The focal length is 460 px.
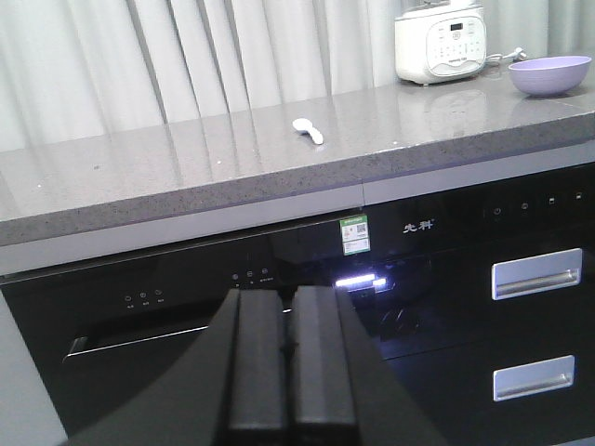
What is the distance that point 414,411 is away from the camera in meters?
0.073

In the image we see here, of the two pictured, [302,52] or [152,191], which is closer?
[152,191]

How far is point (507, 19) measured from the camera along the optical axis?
128.4 cm

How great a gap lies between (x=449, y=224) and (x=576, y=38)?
0.928 meters

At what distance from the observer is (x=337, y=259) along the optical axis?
771 mm

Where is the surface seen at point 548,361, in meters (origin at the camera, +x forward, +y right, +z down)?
(0.896, 0.504, 0.303)

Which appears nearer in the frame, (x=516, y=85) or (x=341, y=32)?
(x=516, y=85)

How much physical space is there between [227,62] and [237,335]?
1233 millimetres

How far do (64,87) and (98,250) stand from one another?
709mm

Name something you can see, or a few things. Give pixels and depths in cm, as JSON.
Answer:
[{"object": "green sticker", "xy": [354, 234], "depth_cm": 75.9}]

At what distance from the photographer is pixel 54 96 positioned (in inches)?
49.01

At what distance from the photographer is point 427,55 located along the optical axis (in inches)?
43.50

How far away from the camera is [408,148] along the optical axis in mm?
709

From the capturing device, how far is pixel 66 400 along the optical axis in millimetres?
802

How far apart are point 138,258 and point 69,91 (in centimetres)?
73.8

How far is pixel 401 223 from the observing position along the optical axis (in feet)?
2.517

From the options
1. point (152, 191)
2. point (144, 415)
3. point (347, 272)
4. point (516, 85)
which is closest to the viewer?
point (144, 415)

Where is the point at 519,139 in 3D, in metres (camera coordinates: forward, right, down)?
(0.721, 0.360, -0.101)
